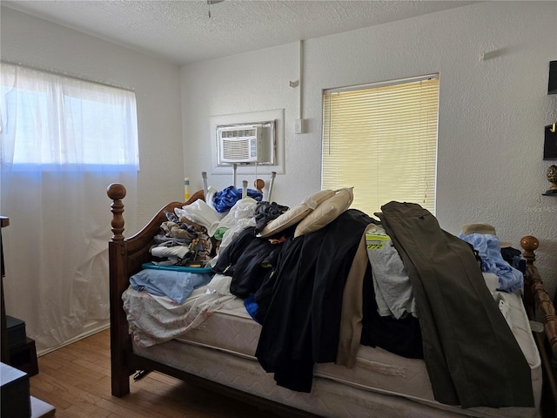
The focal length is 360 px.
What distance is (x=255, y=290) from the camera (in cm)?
174

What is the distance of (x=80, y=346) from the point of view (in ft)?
8.85

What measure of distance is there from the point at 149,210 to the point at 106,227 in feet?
1.72

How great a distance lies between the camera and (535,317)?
2.11 metres

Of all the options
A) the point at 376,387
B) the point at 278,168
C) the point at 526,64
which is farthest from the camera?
the point at 278,168

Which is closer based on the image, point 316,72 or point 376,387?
point 376,387

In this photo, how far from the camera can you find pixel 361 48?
9.20 feet

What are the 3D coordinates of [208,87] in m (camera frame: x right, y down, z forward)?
(-0.70, -1.21, 3.57)

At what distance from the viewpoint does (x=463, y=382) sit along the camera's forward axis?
1188mm

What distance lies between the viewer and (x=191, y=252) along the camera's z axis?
83.4 inches

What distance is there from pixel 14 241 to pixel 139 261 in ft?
3.43

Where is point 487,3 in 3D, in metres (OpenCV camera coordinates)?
(1.37, -1.34, 2.35)

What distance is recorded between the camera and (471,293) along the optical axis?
50.8 inches

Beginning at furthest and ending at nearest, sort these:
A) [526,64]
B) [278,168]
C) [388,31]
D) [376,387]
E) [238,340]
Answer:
1. [278,168]
2. [388,31]
3. [526,64]
4. [238,340]
5. [376,387]

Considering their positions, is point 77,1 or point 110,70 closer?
point 77,1

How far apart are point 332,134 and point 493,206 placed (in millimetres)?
1313

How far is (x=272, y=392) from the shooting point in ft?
5.23

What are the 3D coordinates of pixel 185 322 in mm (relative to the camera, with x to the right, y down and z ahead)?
(-459, 563, 1782)

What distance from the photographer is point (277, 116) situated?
3211mm

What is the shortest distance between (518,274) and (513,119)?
1.10 meters

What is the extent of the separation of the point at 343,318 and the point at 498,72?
78.8 inches

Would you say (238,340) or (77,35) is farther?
(77,35)

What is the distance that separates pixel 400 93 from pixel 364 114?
311mm
